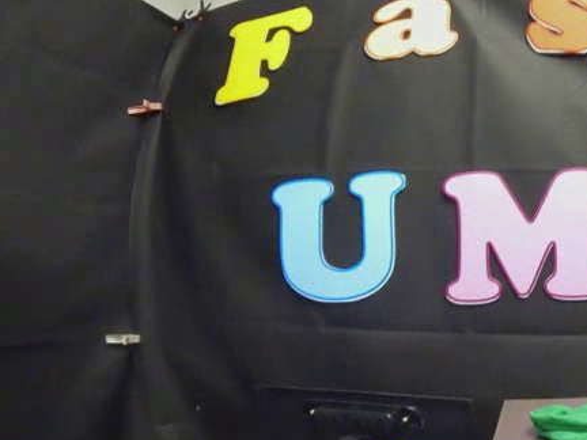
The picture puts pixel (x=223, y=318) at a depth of 1.141 meters.
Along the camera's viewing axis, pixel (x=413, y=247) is 0.920 meters out.
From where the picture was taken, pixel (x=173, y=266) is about 1.256 meters away.
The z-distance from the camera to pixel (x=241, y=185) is 1.175 meters.
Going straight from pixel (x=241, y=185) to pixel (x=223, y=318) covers 0.380 meters.
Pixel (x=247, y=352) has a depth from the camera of 1.092 meters.
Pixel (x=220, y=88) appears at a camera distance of 1.307 meters.
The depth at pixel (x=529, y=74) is 0.854 meters.
